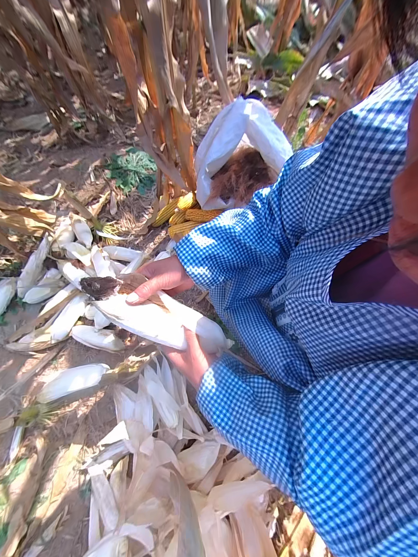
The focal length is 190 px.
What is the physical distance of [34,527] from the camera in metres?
0.539

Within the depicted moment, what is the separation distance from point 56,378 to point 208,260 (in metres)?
0.711

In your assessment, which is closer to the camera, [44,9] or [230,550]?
[230,550]

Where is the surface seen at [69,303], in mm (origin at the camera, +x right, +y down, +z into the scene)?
(-539, 96, 738)

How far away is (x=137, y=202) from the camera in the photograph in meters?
1.002

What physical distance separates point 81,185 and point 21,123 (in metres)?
0.730

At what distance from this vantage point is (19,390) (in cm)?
66.2

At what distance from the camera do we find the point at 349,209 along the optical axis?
188 mm

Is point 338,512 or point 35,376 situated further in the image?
point 35,376

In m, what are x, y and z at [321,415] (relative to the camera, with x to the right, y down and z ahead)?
(0.109, 0.133, 0.185)

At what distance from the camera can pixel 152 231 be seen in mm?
943

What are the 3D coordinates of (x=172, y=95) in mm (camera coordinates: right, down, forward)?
(-92, -468, 488)

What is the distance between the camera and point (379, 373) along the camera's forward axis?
154 mm

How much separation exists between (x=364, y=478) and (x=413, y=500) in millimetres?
38

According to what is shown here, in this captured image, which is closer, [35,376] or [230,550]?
[230,550]

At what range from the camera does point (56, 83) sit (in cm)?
93.2

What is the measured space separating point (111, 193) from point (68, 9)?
65.3 cm

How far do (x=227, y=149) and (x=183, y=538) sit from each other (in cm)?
84.3

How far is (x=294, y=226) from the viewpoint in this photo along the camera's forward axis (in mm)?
296

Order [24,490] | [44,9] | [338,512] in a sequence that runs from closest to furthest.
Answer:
[338,512] < [24,490] < [44,9]

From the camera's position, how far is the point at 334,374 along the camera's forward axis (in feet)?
0.616

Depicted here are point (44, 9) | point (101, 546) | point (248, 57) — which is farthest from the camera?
point (248, 57)

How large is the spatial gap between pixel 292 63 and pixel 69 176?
1.682 metres
